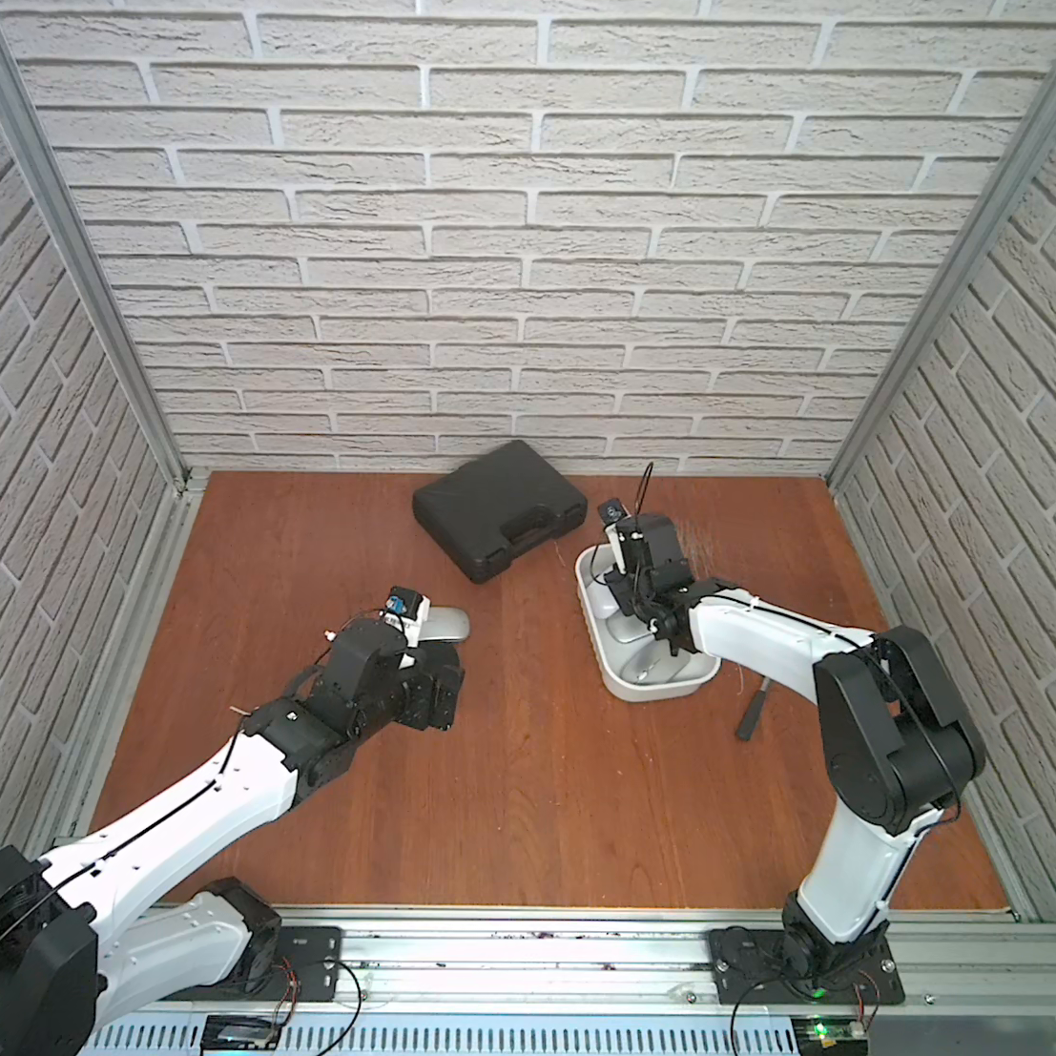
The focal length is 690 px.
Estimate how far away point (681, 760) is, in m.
0.914
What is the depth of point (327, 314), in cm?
102.6
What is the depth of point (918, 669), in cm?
52.1
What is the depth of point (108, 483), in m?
1.046
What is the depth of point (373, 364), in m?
1.097
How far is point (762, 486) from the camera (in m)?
1.226
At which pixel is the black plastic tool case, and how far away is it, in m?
(486, 512), 1.112 m
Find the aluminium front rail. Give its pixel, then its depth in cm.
(401, 962), 76.5 cm
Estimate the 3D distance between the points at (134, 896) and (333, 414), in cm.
85.2
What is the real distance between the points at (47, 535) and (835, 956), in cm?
99.6
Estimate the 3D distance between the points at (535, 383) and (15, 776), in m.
0.900
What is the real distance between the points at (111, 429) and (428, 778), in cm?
70.7
